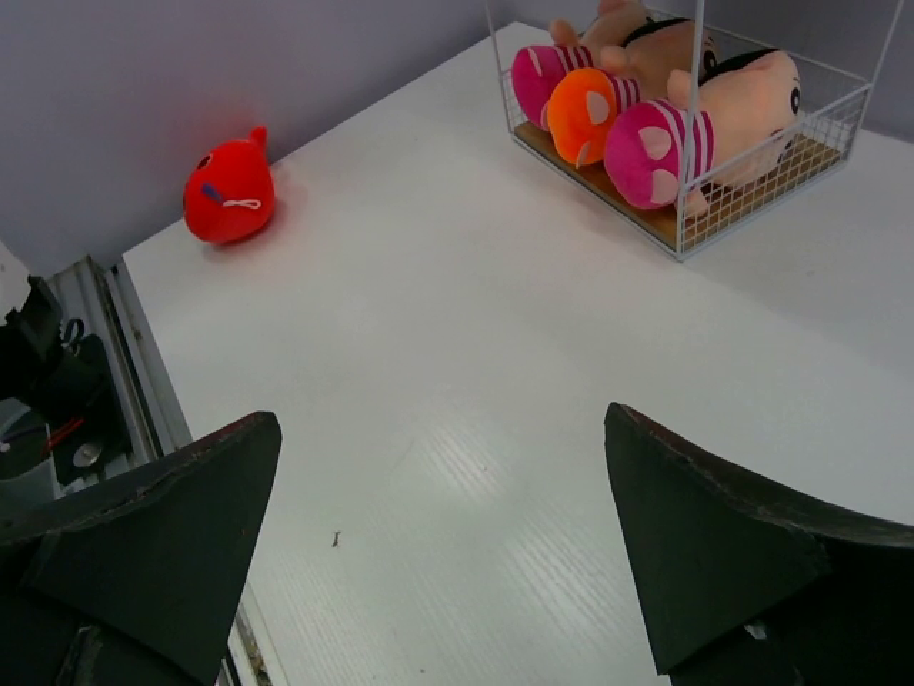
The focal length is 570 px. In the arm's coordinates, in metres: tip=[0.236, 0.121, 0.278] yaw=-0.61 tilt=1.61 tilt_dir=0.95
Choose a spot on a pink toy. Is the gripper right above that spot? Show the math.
Pink toy: at (747, 96)
Spot straight below the gripper: (547, 663)
Error right in the picture ≈ 0.218 m
Error up in the picture ≈ 0.366 m
Picture right, in the arm's axes = (cos(yaw), sin(yaw)) = (cos(-0.61), sin(-0.61)) = (0.820, -0.573)
Picture up, in the arm's axes = (-sin(yaw), cos(yaw)) = (0.573, 0.820)
Move = error right × picture right + error up × picture up = 0.218 × (0.820, -0.573) + 0.366 × (0.573, 0.820) = (0.388, 0.175) m
Target = tip + move = (0.236, 0.121) + (0.388, 0.175) = (0.624, 0.296) m
Length of the move = √(0.388² + 0.175²) = 0.426 m
Lined up (within 0.02 m)? 0.426 ≥ 0.02, so no
